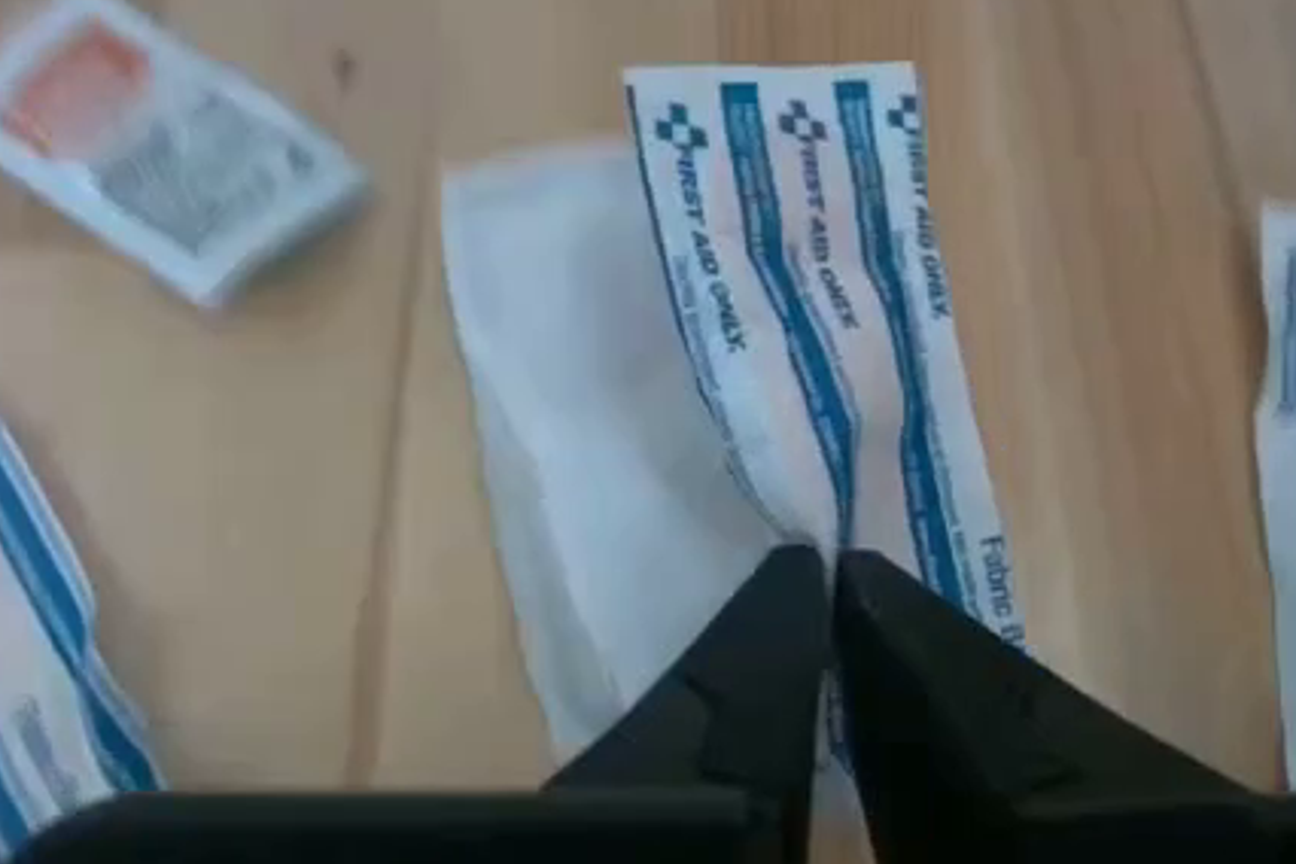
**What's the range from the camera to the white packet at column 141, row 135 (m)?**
0.143 meters

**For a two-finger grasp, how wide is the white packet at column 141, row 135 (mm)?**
31 millimeters

